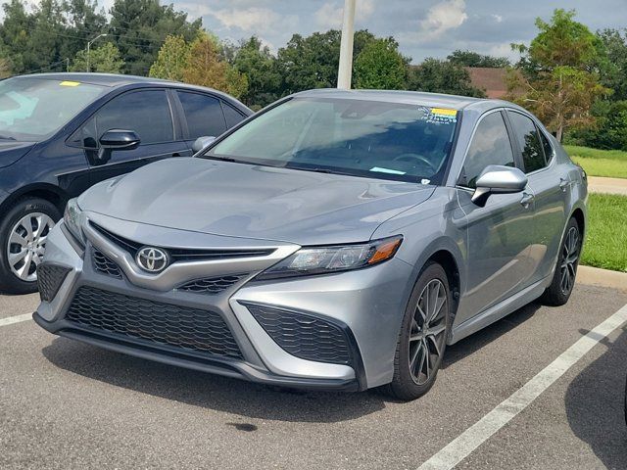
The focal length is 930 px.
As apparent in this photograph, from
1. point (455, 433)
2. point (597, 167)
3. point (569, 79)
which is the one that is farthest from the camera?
point (569, 79)

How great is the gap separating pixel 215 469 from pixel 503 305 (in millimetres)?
2749

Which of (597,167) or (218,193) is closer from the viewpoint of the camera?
(218,193)

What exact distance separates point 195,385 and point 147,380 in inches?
10.0

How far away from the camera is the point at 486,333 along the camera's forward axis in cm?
657

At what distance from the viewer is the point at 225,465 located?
382 centimetres

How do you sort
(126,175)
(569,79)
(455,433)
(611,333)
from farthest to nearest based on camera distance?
(569,79), (611,333), (126,175), (455,433)

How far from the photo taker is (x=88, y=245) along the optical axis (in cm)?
451

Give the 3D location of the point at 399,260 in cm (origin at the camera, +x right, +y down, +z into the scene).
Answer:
(41, 12, 441)

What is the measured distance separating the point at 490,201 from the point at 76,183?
3137 millimetres

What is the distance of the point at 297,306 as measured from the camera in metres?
4.12

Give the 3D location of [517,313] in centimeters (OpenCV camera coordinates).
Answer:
(160, 62, 724)

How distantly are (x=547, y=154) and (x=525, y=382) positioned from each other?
7.55 ft

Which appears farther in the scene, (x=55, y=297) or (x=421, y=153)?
(x=421, y=153)

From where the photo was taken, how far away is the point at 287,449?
13.3 feet

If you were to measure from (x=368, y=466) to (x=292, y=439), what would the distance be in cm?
42

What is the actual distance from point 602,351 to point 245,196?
2.93m

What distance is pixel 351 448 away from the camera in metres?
4.14

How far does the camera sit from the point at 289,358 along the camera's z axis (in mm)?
4199

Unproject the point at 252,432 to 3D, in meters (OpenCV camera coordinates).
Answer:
(-0.28, 0.90, 4.24)

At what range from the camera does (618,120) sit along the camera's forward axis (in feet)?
210

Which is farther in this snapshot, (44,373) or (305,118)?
(305,118)

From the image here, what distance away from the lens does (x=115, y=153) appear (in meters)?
7.30
